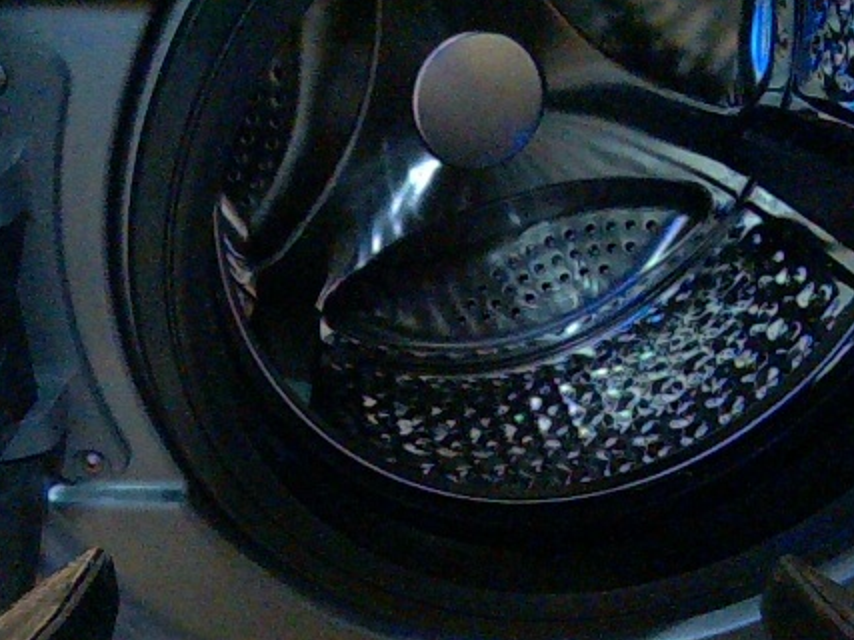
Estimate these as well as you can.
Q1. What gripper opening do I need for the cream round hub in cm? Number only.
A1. 11.0

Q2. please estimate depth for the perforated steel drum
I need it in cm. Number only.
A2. 74.6

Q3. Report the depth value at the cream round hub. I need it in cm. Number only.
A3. 66.0

